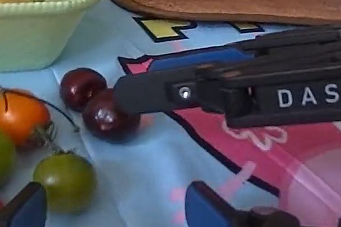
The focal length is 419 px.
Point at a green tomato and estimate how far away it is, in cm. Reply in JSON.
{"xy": [65, 183], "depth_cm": 16.5}
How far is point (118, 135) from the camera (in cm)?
21.1
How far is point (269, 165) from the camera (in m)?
0.23
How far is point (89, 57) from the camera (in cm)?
27.5
